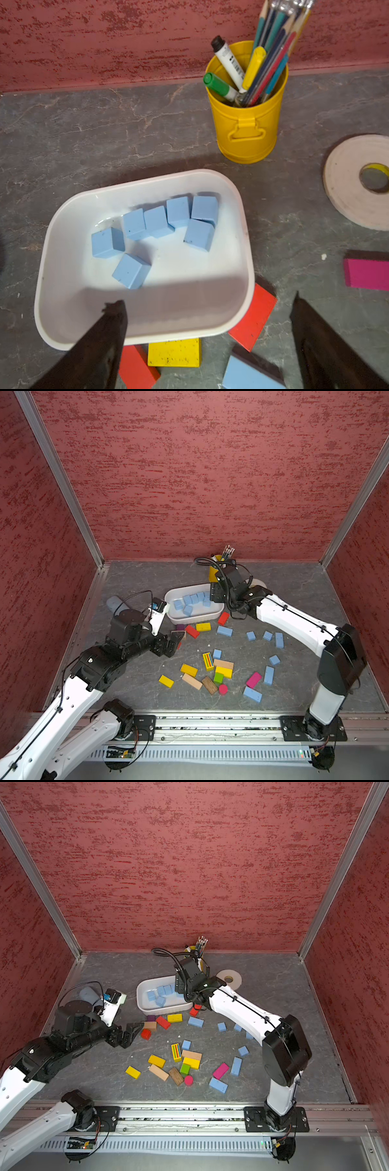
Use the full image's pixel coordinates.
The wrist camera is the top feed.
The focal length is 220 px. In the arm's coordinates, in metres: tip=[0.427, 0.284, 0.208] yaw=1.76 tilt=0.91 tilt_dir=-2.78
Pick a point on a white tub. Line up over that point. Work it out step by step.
White tub: pixel (246, 242)
Spot straight below the gripper: (236, 306)
Offset right in the picture ≈ 0.015 m
Offset up in the picture ≈ 0.055 m
Picture right, in the arm's axes = (cos(yaw), sin(yaw)) = (cos(1.76), sin(1.76)) = (-0.188, 0.982)
Picture up, in the arm's axes = (-sin(yaw), cos(yaw)) = (-0.982, -0.188)
Move = offset right · picture right + offset up · picture up = 0.015 · (-0.188, 0.982) + 0.055 · (-0.982, -0.188) = (-0.057, 0.004) m
Goal = tip + move = (0.427, 0.284) + (-0.057, 0.004) = (0.370, 0.288) m
Distance to move = √((-0.057)² + 0.004²) = 0.057 m
Lined up before the move (within 0.02 m)? 0.057 ≥ 0.02, so no
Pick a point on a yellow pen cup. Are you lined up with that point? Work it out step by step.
Yellow pen cup: pixel (247, 134)
Spot straight below the gripper: (236, 306)
Offset right in the picture ≈ 0.024 m
Offset up in the picture ≈ 0.174 m
Picture right, in the arm's axes = (cos(yaw), sin(yaw)) = (cos(1.76), sin(1.76)) = (-0.188, 0.982)
Picture up, in the arm's axes = (-sin(yaw), cos(yaw)) = (-0.982, -0.188)
Move = offset right · picture right + offset up · picture up = 0.024 · (-0.188, 0.982) + 0.174 · (-0.982, -0.188) = (-0.175, -0.009) m
Goal = tip + move = (0.427, 0.284) + (-0.175, -0.009) = (0.252, 0.275) m
Distance to move = √((-0.175)² + (-0.009)²) = 0.175 m
Lined up (within 0.02 m)? 0.175 ≥ 0.02, so no
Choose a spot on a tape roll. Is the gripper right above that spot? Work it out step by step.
Tape roll: pixel (378, 182)
Spot straight below the gripper: (236, 306)
Offset right in the picture ≈ 0.187 m
Offset up in the picture ≈ 0.136 m
Picture right, in the arm's axes = (cos(yaw), sin(yaw)) = (cos(1.76), sin(1.76)) = (-0.188, 0.982)
Picture up, in the arm's axes = (-sin(yaw), cos(yaw)) = (-0.982, -0.188)
Move = offset right · picture right + offset up · picture up = 0.187 · (-0.188, 0.982) + 0.136 · (-0.982, -0.188) = (-0.169, 0.158) m
Goal = tip + move = (0.427, 0.284) + (-0.169, 0.158) = (0.258, 0.442) m
Distance to move = √((-0.169)² + 0.158²) = 0.231 m
Lined up (within 0.02 m)? 0.231 ≥ 0.02, so no
